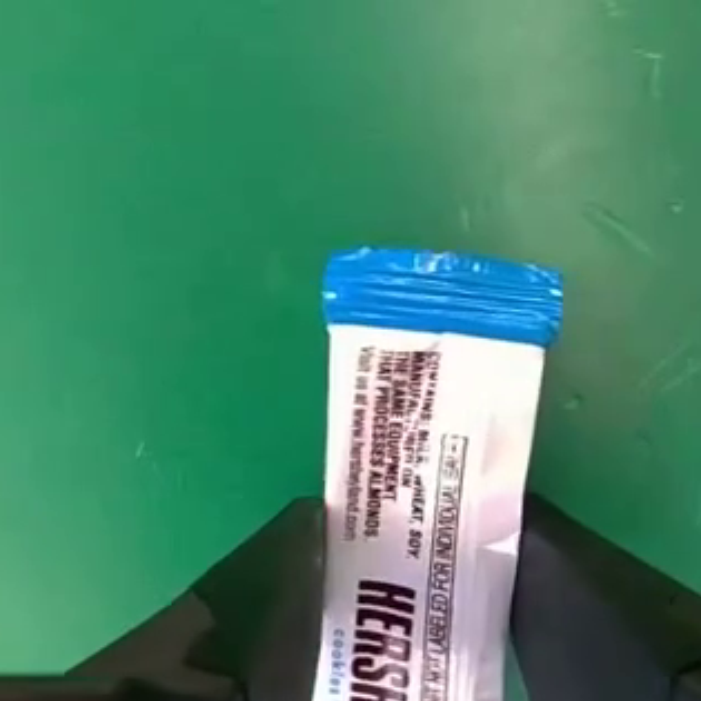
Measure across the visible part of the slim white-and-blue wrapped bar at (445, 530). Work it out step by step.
Physical size: about 2.6 cm
Edges: (326, 524), (519, 534)
Apparent size = sqrt((519 - 326)^2 + (534 - 524)^2) = 193 px
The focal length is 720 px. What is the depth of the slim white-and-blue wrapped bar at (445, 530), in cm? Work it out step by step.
Distance = focal length * physical size / apparent size = 720 * 2.6 / 193 = 9.7 cm
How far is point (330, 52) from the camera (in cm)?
9.5
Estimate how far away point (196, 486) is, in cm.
10.4
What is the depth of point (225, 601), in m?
0.071
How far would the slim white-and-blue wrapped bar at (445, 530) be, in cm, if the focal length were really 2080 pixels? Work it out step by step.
Distance = focal length * physical size / apparent size = 2080 * 2.6 / 193 = 28.0 cm
